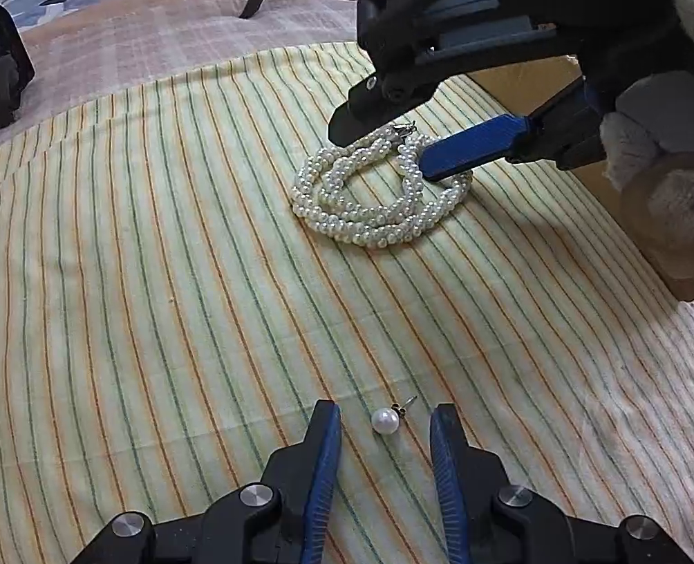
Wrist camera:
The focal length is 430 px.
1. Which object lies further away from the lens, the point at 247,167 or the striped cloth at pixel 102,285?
point at 247,167
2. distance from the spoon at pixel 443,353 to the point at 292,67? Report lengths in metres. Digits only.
Spoon not found
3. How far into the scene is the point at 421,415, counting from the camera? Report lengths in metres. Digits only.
0.13
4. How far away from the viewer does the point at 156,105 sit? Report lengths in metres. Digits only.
0.21
